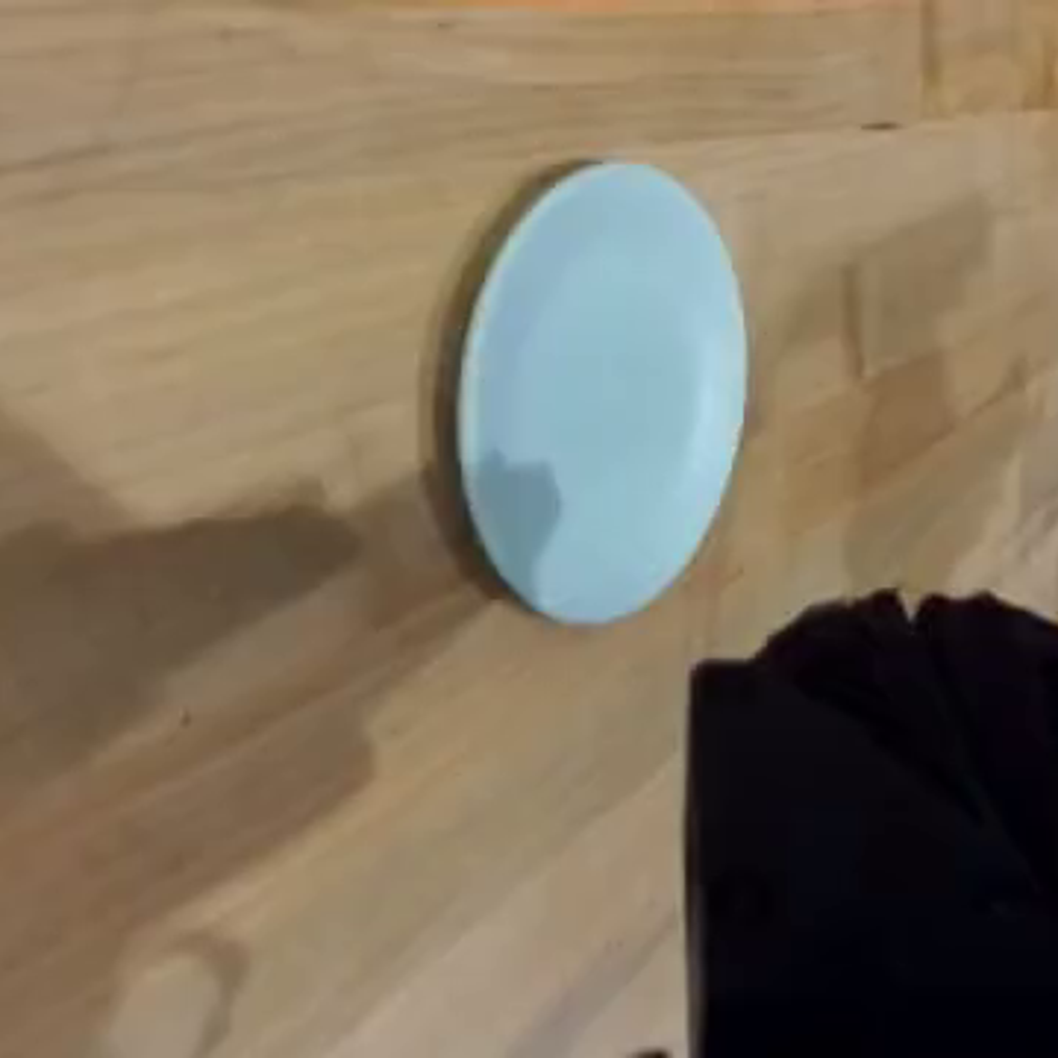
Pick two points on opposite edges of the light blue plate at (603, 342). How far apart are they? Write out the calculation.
Real size ≈ 11.4 cm
Opposite edges: (602, 166), (602, 621)
Size in pixels = 621 − 166 = 455 px
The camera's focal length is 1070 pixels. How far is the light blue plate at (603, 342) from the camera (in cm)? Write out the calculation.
Depth = focal length × real size / size in pixels = 1070 × 11.4 / 455 = 26.8 cm
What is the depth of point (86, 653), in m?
0.178
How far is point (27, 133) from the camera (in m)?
0.157
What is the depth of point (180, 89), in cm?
17.4
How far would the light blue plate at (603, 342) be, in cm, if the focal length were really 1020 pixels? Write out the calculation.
Depth = focal length × real size / size in pixels = 1020 × 11.4 / 455 = 25.6 cm
